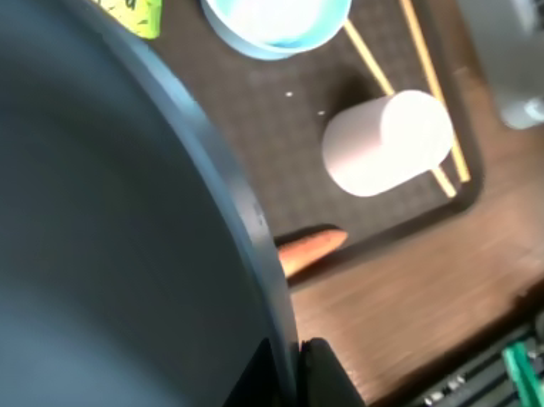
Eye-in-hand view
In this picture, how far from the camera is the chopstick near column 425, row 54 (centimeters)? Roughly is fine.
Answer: 44 cm
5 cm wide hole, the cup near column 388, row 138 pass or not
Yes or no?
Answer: No
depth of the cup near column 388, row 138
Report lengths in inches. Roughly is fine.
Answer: 13 in
